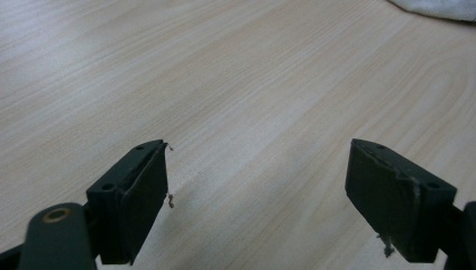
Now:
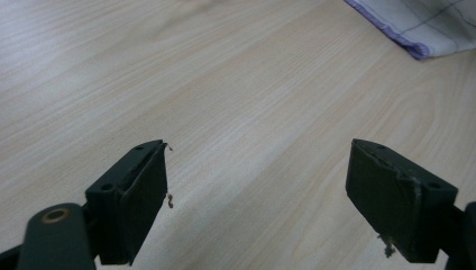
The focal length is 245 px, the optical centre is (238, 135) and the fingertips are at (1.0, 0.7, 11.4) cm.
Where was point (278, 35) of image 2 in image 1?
[295, 1]
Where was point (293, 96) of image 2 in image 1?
[312, 60]
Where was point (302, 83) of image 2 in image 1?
[322, 48]
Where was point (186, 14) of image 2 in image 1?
out of view
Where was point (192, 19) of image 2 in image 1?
out of view
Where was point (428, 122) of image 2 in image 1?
[460, 87]
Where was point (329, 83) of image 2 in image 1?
[351, 49]
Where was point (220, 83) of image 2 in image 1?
[236, 48]
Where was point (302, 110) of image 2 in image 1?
[322, 75]
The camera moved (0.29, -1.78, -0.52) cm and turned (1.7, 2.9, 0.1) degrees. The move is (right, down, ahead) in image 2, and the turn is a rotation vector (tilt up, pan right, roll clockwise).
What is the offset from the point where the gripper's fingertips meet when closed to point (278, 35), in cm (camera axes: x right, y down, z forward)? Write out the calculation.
In image 1: (295, 1)
Lens distortion: small
Without the rotation = (295, 1) rotated by (-1.7, -2.9, -0.1) degrees = (281, 12)
Disparity in y = 12 − 35 = -23 px
Pixels from centre = 12 − 135 = -123 px
Depth = (focal length × move down − pixels from centre × move ahead) ÷ disparity = (245 × (-1.78) − (-123) × (-0.52)) ÷ (-23) = (-436.1 − 63.96) ÷ (-23) = -500.06 ÷ (-23) = 21.7 cm
Right of the camera = (x − centre x) × depth ÷ focal length = (278 − 238) × 21.7 ÷ 245 = 3.5 cm
Down from the camera = (y − centre y) × depth ÷ focal length = (35 − 135) × 21.7 ÷ 245 = -8.9 cm
From the fingertips = (right, down, depth) − fingertips = (3.5, -8.9, 21.7) − (1.0, 0.7, 11.4) = (2.5, -9.6, 10.3) cm
Between the fingers? no
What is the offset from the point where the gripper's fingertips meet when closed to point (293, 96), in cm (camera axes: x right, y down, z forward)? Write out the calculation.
In image 1: (312, 60)
Lens distortion: small
Without the rotation = (312, 60) rotated by (-1.7, -2.9, -0.1) degrees = (298, 69)
Disparity in y = 69 − 96 = -27 px
Pixels from centre = 69 − 135 = -66 px
Depth = (focal length × move down − pixels from centre × move ahead) ÷ disparity = (245 × (-1.78) − (-66) × (-0.52)) ÷ (-27) = (-436.1 − 34.32) ÷ (-27) = -470.42 ÷ (-27) = 17.4 cm
Right of the camera = (x − centre x) × depth ÷ focal length = (293 − 238) × 17.4 ÷ 245 = 3.9 cm
Down from the camera = (y − centre y) × depth ÷ focal length = (96 − 135) × 17.4 ÷ 245 = -2.8 cm
From the fingertips = (right, down, depth) − fingertips = (3.9, -2.8, 17.4) − (1.0, 0.7, 11.4) = (2.9, -3.5, 6.0) cm
Between the fingers? no
